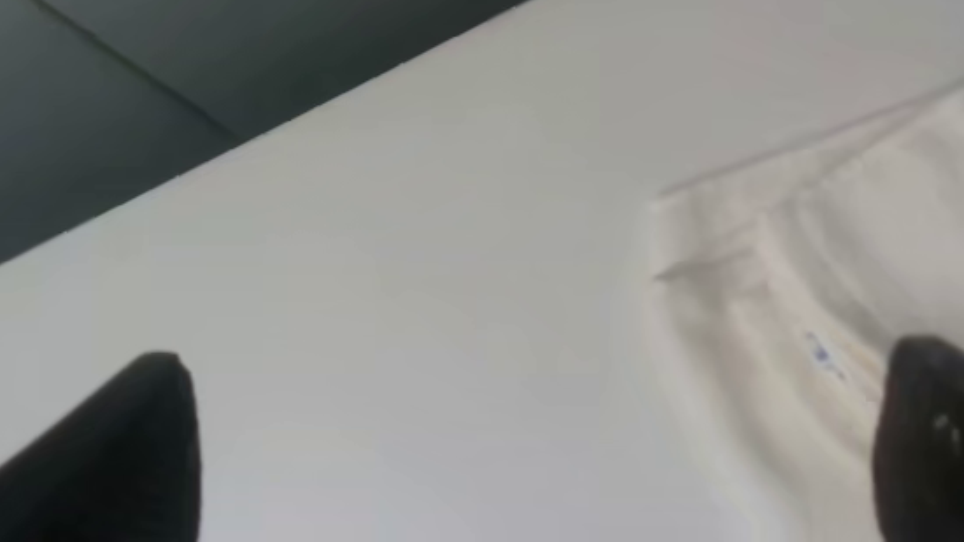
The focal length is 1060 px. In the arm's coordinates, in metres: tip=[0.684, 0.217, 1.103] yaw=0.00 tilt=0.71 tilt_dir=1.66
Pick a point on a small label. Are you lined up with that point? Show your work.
Small label: pixel (821, 358)
Going straight down, the gripper lands at: (566, 439)
Error right in the image ≈ 0.107 m
Error up in the image ≈ 0.031 m
Image right, in the arm's axes = (cos(yaw), sin(yaw)) = (cos(0.00), sin(0.00)) = (1.000, 0.000)
Image up, in the arm's axes = (-sin(yaw), cos(yaw)) = (0.000, 1.000)
Move = error right × image right + error up × image up = 0.107 × (1.000, 0.000) + 0.031 × (0.000, 1.000) = (0.107, 0.031) m
Target = tip + move = (0.684, 0.217) + (0.107, 0.031) = (0.791, 0.248) m
Distance to move = √(0.107² + 0.031²) = 0.111 m
Lined up (within 0.02 m)? 0.111 ≥ 0.02, so no
